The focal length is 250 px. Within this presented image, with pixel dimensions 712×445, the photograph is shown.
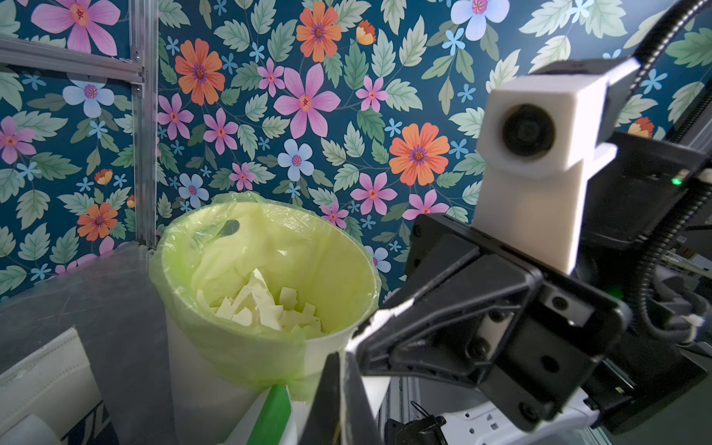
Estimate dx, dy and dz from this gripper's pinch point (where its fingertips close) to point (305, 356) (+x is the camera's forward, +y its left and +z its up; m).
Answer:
(0.132, 0.035, -0.062)

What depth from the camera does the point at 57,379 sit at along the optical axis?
0.634 feet

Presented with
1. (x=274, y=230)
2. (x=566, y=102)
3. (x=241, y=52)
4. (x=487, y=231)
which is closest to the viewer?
(x=566, y=102)

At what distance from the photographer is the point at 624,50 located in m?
0.398

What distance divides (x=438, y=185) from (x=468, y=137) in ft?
0.337

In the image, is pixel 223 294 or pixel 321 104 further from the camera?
pixel 321 104

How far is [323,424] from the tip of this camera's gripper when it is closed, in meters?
0.034

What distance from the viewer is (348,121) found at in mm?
516

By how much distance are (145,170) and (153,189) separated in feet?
0.183

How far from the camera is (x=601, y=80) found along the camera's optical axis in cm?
8.9

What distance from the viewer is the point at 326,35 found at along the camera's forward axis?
467 mm

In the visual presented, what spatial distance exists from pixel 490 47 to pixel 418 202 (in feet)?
0.928

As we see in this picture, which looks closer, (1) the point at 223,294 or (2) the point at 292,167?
(1) the point at 223,294

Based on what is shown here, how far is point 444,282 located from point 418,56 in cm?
46.5

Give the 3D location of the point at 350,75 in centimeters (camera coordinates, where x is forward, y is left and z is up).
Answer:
(48.4, -1.3, 27.2)

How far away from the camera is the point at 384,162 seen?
53.2cm

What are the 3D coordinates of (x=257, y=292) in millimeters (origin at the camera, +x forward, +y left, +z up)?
(420, 145, -108)

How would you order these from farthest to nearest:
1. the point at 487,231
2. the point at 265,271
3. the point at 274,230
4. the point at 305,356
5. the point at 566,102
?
the point at 265,271, the point at 274,230, the point at 305,356, the point at 487,231, the point at 566,102

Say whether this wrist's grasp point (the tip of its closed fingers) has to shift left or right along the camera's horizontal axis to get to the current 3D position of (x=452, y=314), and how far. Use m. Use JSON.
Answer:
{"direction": "right", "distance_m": 0.048}

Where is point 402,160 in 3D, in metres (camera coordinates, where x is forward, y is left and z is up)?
(0.524, -0.122, 0.127)

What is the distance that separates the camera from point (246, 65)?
1.680 ft

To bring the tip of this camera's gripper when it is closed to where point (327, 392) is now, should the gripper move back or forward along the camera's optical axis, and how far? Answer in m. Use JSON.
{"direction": "back", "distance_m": 0.024}

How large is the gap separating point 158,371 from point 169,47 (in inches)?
23.69

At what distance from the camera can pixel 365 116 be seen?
50.6 cm

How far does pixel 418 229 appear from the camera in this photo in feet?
0.550

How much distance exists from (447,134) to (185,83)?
56.8 centimetres

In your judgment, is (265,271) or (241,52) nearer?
(265,271)
